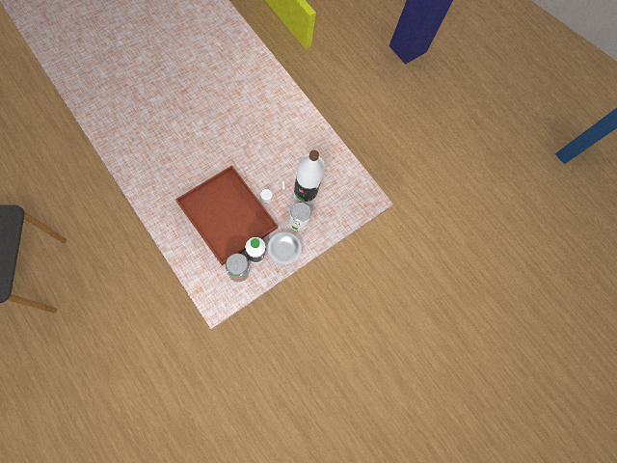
What depth would a depth sensor at the camera report for the bowl at pixel column 284, row 248 (m)? Digits only.
Answer: 1.49
Find the depth of the bottle at pixel column 255, row 250. Measure in m. Digits only.
Answer: 1.36
Which of point column 245, row 277 and point column 199, row 375 is at the front, depth-wise?
Answer: point column 245, row 277
Depth-wise, the jar at pixel column 237, row 267 or point column 494, row 380: which comes first?
Answer: jar at pixel column 237, row 267
How do point column 171, row 220 and point column 579, row 447 compare, which is closer to the camera?
Answer: point column 171, row 220
Estimate how far the bowl at pixel column 284, row 248 lies from the bottle at pixel column 255, row 250 in the physical scene. Measure in m. Digits only.
Answer: 0.16
